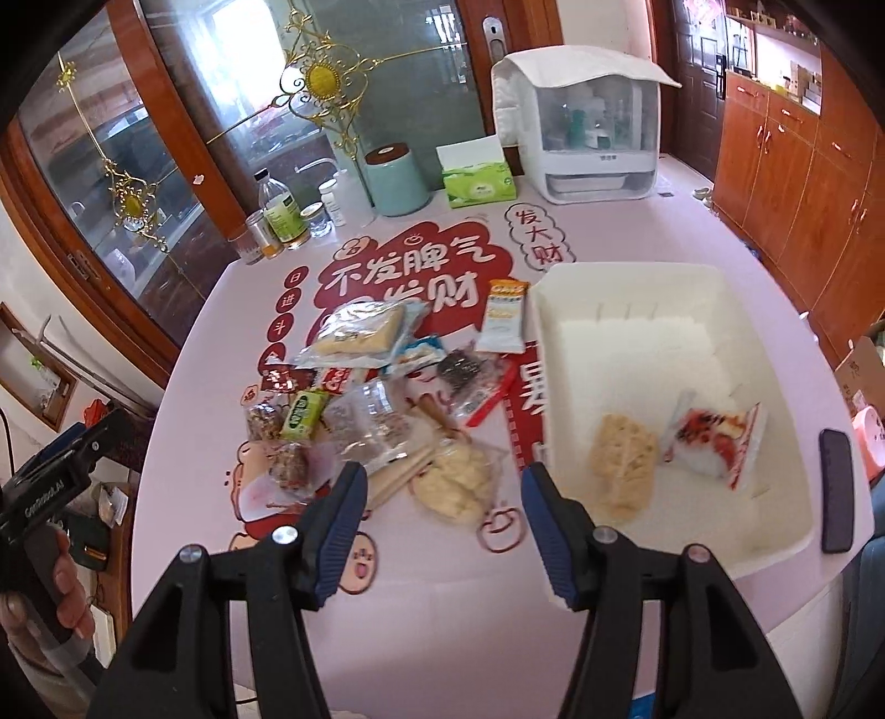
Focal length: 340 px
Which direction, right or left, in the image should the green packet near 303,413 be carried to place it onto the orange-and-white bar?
right

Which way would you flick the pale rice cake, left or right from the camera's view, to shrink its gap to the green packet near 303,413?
left

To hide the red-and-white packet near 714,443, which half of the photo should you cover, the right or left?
right

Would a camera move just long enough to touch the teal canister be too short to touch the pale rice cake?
no

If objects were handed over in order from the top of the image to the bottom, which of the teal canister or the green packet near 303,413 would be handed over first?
the teal canister

